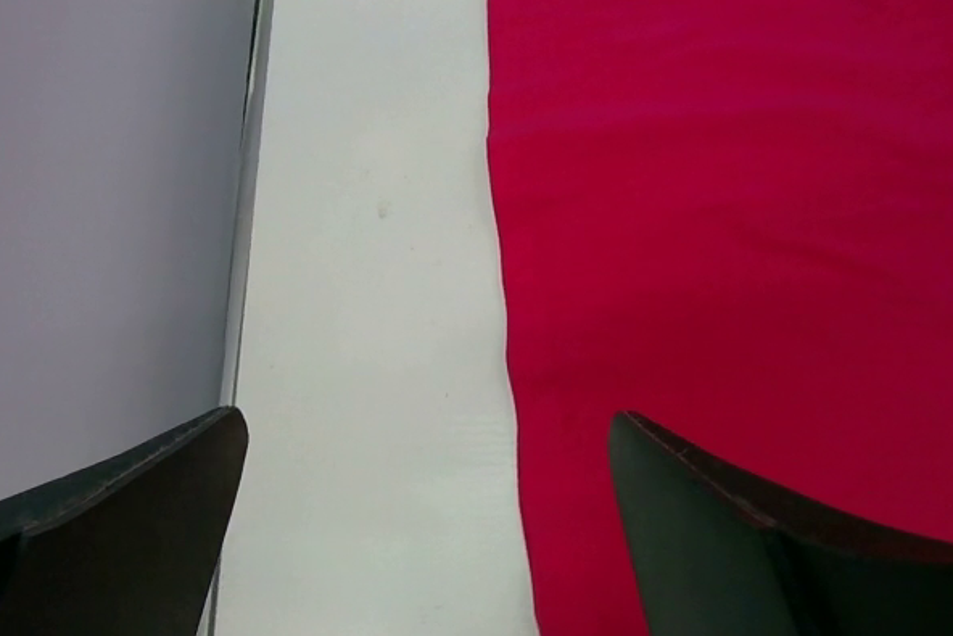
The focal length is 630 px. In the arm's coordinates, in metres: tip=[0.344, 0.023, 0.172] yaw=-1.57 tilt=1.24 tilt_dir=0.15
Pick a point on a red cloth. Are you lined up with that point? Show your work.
Red cloth: at (713, 243)
Spot straight below the gripper: (577, 488)
Error right in the picture: about 0.070 m
Error up in the picture: about 0.105 m
Picture right, in the arm's axes = (cos(yaw), sin(yaw)) = (cos(-1.57), sin(-1.57)) = (0.001, -1.000)
Picture up, in the arm's axes = (-sin(yaw), cos(yaw)) = (1.000, 0.001)
Move = error right * picture right + error up * picture up = 0.070 * (0.001, -1.000) + 0.105 * (1.000, 0.001) = (0.105, -0.070) m
Target = tip + move = (0.344, 0.023) + (0.105, -0.070) = (0.449, -0.047) m
Length of the move = sqrt(0.105^2 + (-0.070)^2) = 0.126 m
Lined up (within 0.02 m)? 0.126 >= 0.02, so no
